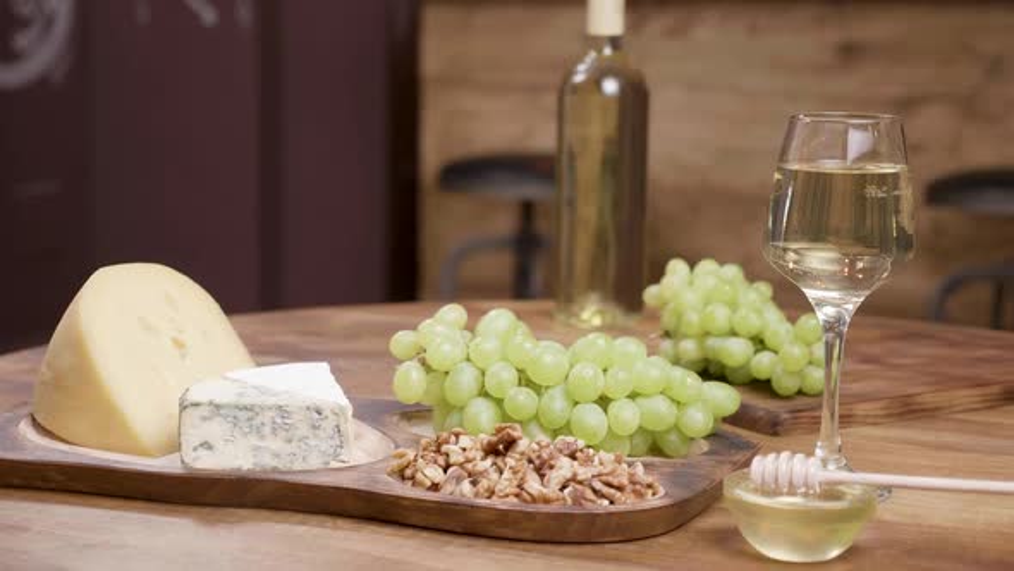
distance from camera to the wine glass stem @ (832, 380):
126 cm
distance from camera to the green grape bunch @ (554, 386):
129 cm
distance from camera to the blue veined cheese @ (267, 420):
123 cm
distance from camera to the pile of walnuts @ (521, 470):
119 cm
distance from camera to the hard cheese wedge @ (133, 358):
129 cm
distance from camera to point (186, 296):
137 cm
